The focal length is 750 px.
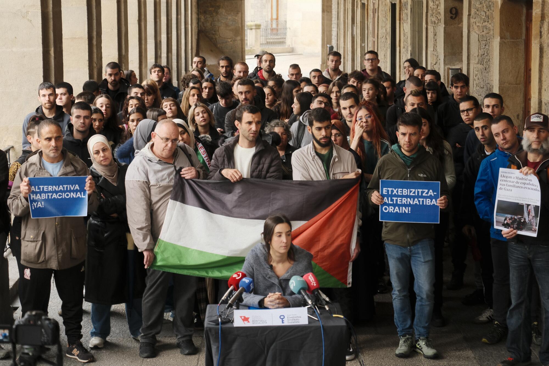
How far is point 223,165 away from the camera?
6.82m

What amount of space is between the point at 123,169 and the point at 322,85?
5.97 metres

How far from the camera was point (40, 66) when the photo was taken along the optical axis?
32.5ft

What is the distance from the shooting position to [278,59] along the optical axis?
5541cm

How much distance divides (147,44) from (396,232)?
688 inches

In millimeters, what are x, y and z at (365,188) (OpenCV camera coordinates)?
(884, 51, 7242)

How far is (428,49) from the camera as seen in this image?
16.8 metres

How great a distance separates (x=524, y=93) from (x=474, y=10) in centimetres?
227

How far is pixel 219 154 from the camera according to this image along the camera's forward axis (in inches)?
269

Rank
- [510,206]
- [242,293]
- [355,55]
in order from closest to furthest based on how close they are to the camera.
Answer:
[242,293], [510,206], [355,55]

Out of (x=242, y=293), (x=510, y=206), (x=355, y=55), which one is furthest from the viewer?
(x=355, y=55)

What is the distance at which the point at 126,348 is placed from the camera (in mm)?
6832

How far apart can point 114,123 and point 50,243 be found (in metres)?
2.78

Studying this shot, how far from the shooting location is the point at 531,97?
30.2 ft

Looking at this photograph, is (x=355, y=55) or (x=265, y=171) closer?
(x=265, y=171)

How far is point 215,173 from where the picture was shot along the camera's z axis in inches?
267

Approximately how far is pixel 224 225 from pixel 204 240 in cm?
22

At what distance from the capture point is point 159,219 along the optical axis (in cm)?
664

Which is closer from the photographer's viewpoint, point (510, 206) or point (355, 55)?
point (510, 206)

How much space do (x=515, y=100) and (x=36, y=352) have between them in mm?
9319

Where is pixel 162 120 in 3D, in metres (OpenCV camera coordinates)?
(-0.98, -0.55, 6.50)

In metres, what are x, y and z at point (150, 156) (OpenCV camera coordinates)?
(-1.09, -0.23, 6.57)
